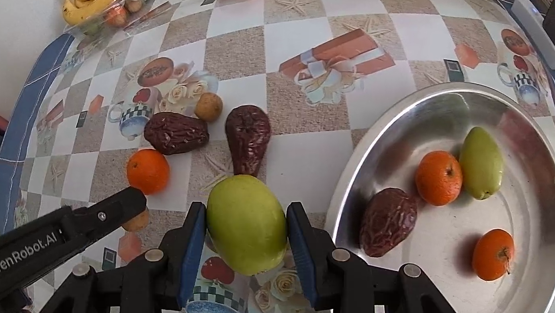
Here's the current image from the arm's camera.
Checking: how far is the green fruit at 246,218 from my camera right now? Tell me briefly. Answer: About 108 mm from the camera.
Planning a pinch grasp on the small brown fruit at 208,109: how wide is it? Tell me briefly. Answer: 21 mm or so.
